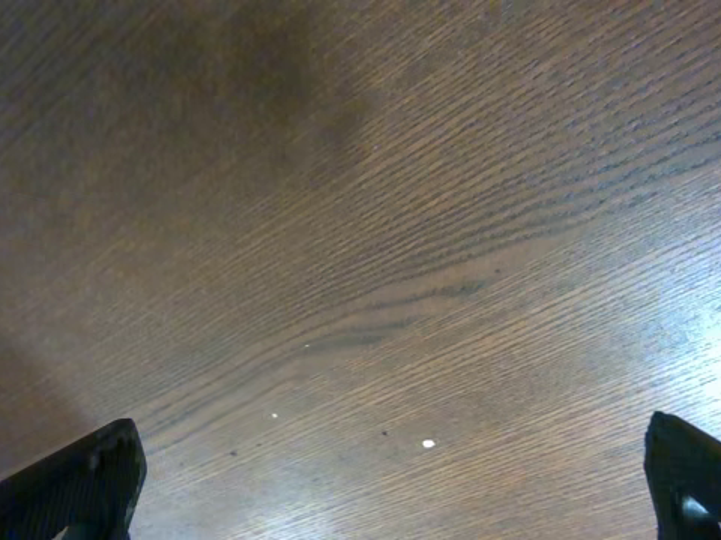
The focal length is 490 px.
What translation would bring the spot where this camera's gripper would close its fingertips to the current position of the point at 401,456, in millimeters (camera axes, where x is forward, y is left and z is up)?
(150, -18, -60)

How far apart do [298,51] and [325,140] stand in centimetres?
3.6

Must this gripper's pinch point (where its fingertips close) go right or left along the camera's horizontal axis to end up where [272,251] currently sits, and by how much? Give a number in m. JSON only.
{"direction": "left", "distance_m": 0.043}

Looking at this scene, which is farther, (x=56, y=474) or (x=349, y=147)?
(x=349, y=147)

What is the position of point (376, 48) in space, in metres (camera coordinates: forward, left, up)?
(0.191, -0.006, 0.087)

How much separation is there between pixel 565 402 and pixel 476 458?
51 mm

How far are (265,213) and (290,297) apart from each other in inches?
1.62

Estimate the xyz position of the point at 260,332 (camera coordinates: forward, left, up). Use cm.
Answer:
(24.1, 4.9, -3.1)

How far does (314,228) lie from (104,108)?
0.11 metres

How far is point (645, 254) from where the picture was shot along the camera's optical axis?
0.627 ft

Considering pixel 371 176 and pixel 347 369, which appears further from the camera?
pixel 347 369

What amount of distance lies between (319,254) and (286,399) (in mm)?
81

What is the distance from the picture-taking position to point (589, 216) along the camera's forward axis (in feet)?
0.63

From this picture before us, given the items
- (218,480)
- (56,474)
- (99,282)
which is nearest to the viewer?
(56,474)

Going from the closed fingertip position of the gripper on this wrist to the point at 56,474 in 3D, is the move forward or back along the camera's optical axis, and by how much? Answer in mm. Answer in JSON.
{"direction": "back", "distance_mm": 23}

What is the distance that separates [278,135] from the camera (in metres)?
0.21

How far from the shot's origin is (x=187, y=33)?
8.10 inches

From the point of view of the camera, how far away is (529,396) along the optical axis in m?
0.22

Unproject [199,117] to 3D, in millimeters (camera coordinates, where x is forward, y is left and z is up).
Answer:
(216, 71, 67)

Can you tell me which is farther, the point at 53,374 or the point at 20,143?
the point at 53,374

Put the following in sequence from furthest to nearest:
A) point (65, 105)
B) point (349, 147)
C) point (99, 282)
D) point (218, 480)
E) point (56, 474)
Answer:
1. point (218, 480)
2. point (99, 282)
3. point (65, 105)
4. point (349, 147)
5. point (56, 474)

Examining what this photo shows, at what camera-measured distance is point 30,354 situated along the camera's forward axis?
0.28m

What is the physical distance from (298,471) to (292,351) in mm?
71

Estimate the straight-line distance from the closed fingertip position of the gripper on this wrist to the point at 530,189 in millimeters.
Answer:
136

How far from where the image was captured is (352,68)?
19.5cm

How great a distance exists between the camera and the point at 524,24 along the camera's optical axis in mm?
177

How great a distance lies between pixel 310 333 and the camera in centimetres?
23.5
